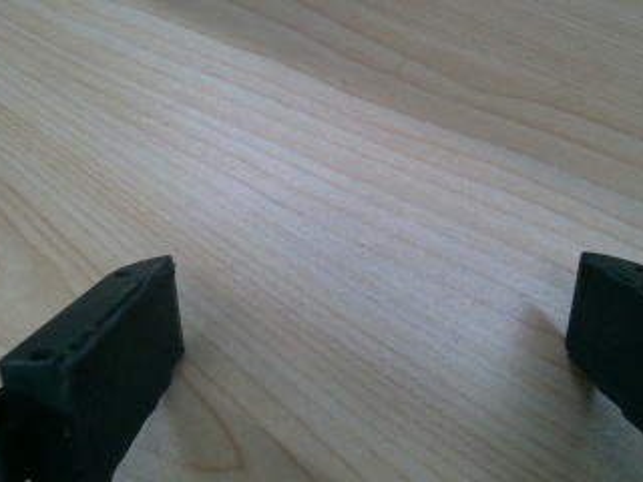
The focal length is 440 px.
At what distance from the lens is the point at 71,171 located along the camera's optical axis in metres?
0.124

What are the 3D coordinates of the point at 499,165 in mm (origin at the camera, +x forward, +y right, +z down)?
(121, 50, -21)

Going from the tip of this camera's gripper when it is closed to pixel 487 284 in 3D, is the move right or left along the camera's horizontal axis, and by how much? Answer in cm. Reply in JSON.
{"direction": "right", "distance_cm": 2.8}

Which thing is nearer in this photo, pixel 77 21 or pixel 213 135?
pixel 213 135

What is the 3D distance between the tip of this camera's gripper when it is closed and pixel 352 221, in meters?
0.013

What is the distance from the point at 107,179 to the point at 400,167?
0.267ft

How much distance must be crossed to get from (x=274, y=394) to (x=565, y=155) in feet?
0.335

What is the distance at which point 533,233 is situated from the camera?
11.1 cm

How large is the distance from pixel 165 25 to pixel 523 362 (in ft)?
0.501

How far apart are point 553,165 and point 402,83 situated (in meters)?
0.051

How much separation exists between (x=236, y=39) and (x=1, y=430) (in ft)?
0.431

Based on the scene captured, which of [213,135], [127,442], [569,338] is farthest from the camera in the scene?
[213,135]

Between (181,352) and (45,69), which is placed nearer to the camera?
(181,352)

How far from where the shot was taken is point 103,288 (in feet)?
0.241

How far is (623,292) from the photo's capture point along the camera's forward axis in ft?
0.226

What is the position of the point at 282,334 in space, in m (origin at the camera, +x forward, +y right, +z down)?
(0.101, -0.009, 0.022)

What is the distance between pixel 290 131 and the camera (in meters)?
0.129

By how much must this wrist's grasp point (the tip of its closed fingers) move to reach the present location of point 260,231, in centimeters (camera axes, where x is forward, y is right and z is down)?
(0.2, -2.9, -0.9)

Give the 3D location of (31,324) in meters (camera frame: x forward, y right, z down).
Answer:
(0.104, -0.068, 0.020)

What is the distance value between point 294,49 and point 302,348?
3.90 inches

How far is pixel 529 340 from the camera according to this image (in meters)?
0.099

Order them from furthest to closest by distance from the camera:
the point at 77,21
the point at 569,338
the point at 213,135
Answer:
1. the point at 77,21
2. the point at 213,135
3. the point at 569,338

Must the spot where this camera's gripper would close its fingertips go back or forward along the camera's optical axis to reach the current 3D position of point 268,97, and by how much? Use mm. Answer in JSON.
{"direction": "forward", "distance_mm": 23}

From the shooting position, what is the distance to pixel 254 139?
0.128 m

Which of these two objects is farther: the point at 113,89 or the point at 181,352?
the point at 113,89

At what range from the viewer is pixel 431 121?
129mm

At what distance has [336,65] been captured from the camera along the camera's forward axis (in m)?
0.141
